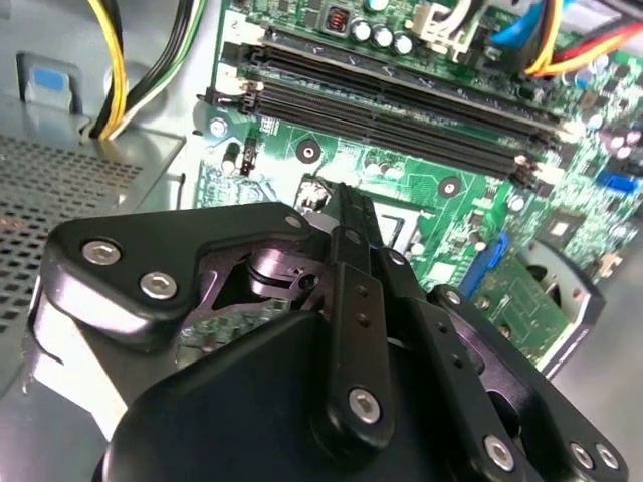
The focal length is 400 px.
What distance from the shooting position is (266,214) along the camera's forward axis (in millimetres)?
112

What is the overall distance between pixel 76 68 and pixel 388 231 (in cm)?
16.7

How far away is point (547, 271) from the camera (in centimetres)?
18.4

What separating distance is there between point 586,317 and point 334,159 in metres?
0.129

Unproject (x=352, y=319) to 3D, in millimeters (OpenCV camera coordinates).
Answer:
(7, 17, 85)

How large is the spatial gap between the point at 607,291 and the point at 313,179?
197 millimetres

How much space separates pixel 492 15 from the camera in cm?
16.4

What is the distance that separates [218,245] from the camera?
0.091m

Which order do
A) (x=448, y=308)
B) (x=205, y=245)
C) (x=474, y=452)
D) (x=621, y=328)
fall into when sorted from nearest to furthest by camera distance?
1. (x=474, y=452)
2. (x=205, y=245)
3. (x=448, y=308)
4. (x=621, y=328)

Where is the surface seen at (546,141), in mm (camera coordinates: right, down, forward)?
(103, -44, 180)

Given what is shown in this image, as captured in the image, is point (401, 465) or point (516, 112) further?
point (516, 112)

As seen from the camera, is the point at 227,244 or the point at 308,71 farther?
the point at 308,71

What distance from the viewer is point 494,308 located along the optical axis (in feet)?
0.681

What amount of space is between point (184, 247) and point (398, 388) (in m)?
0.054

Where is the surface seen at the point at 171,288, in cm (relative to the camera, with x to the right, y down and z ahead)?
(-2.7, 0.9, 7.3)

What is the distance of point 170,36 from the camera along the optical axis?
16.0 centimetres

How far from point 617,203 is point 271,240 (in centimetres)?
20.6

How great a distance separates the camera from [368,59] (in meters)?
0.161

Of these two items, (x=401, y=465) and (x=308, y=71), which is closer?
(x=401, y=465)

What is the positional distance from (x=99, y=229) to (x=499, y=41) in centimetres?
14.8

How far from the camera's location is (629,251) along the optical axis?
0.230 metres

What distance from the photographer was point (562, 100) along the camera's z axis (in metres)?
0.184

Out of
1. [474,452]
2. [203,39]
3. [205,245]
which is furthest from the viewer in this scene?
[203,39]
